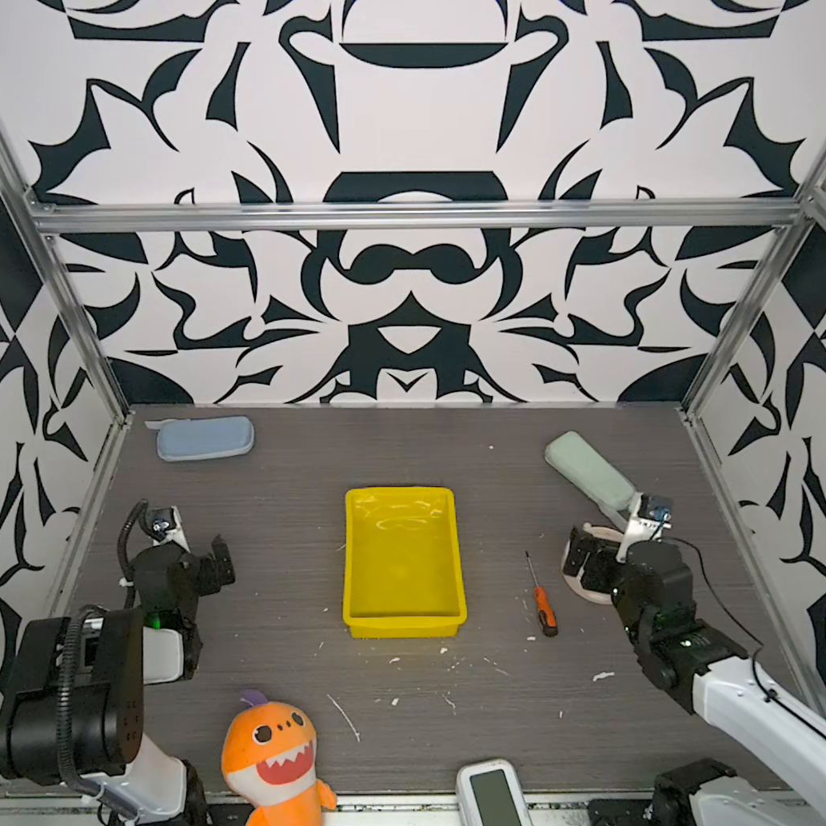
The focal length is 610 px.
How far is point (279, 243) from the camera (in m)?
1.005
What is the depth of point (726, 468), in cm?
119.5
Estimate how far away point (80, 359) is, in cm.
114.7
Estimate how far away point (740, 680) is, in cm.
56.8
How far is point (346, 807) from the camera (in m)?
0.786
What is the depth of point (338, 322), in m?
1.135
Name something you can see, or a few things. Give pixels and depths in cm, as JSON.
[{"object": "orange shark plush toy", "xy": [269, 753], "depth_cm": 73.5}, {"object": "yellow plastic bin", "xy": [403, 575], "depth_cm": 100.4}]
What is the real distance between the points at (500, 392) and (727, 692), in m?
0.791
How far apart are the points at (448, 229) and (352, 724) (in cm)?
77.7
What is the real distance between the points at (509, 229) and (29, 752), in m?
0.944
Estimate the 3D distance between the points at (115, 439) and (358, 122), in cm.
77.6
